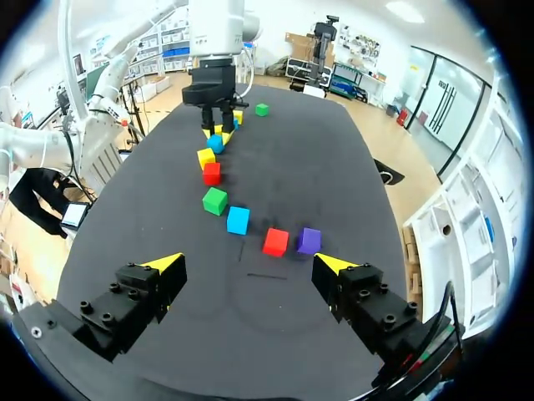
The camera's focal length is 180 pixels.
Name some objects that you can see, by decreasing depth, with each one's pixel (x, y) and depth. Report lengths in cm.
1. green cube: [262, 109], 50.3 cm
2. blue cube: [215, 142], 36.9 cm
3. yellow cube: [205, 156], 33.5 cm
4. red cube: [211, 173], 30.8 cm
5. green cube: [215, 200], 27.2 cm
6. blue cube: [238, 218], 25.6 cm
7. purple cube: [309, 240], 24.4 cm
8. red cube: [275, 244], 23.6 cm

